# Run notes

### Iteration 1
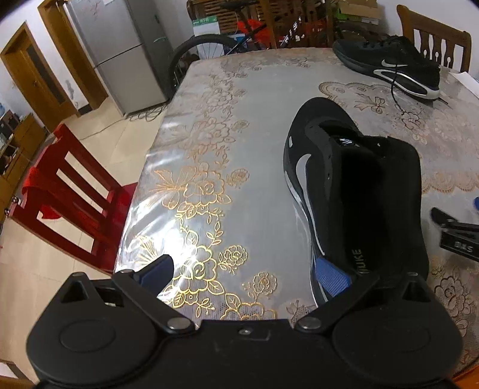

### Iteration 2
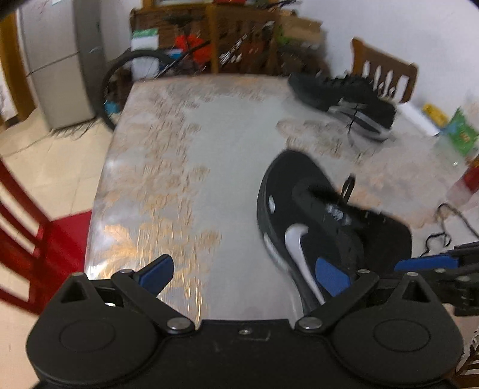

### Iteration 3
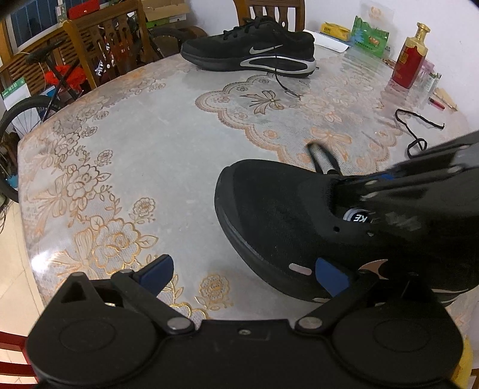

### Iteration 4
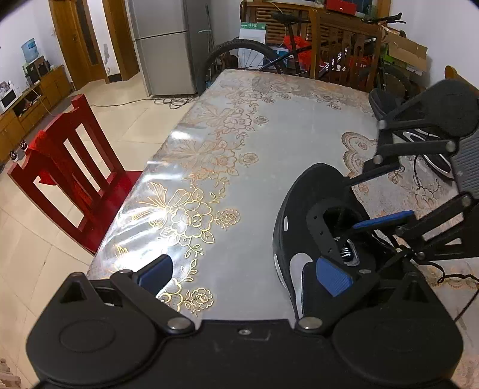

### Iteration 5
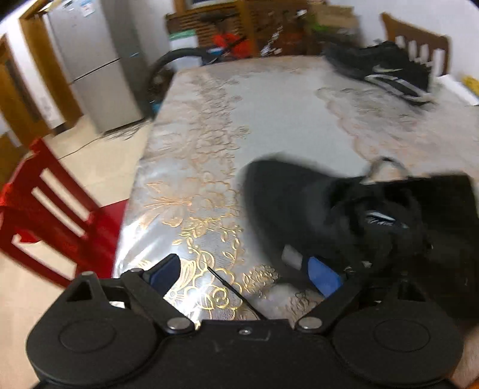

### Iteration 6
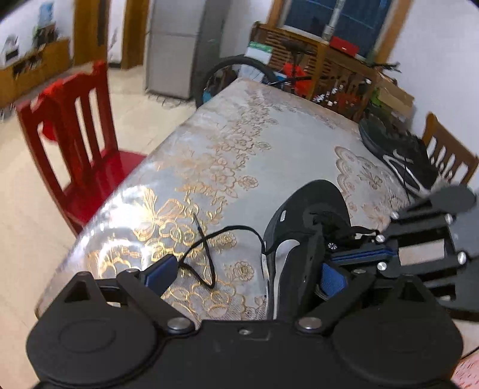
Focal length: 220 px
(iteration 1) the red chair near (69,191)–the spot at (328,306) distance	75.2 cm
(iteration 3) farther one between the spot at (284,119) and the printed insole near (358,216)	the spot at (284,119)
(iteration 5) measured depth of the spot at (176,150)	33.5 cm
